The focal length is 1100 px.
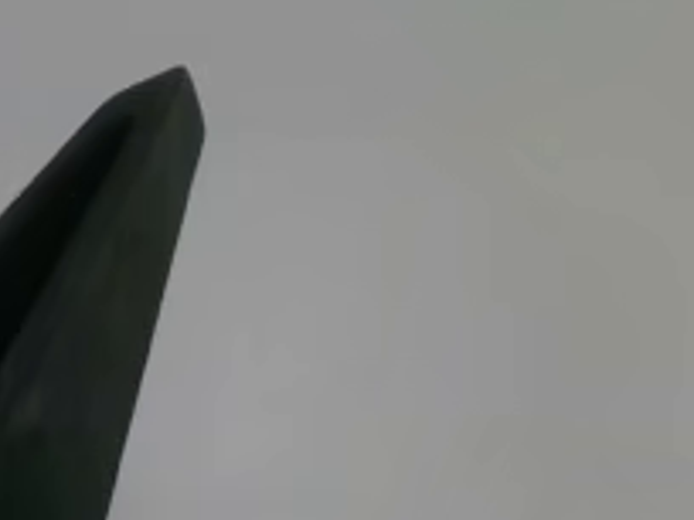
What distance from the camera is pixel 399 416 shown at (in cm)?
26.5

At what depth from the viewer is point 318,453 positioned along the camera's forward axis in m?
0.263

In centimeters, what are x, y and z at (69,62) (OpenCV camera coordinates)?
(-8.8, -6.5, 37.4)

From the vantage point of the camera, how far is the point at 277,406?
273 millimetres

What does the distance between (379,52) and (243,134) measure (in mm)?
53

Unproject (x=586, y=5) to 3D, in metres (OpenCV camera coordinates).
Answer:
(0.081, -0.086, 0.359)

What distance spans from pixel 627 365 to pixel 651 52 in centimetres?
12.2

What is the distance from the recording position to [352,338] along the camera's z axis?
0.928 feet

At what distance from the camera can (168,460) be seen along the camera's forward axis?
0.268m

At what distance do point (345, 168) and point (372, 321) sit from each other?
58 millimetres

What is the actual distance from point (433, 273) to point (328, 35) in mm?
111

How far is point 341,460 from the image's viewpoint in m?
0.261

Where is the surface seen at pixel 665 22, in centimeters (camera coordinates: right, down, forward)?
(10.5, -7.9, 34.8)

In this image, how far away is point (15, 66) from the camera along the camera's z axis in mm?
376

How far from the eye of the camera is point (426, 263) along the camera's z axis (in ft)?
0.969

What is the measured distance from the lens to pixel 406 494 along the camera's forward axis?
0.252 meters
